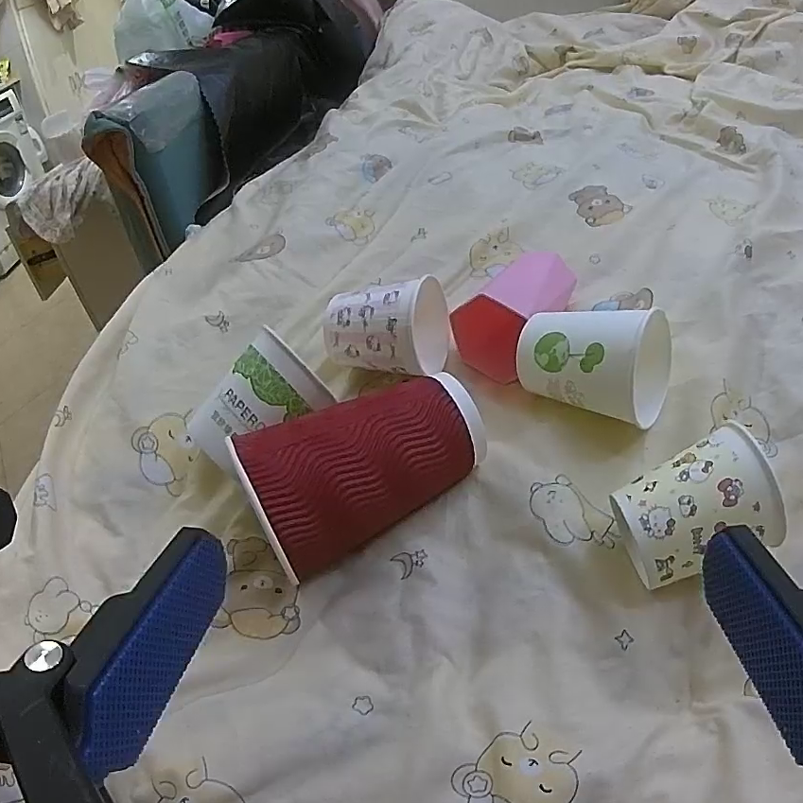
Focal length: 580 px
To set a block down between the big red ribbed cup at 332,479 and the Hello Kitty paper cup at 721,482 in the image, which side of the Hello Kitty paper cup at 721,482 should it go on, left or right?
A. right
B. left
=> B. left
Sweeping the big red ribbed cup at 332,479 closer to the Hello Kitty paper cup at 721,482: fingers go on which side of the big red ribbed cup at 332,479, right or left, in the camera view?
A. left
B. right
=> A. left
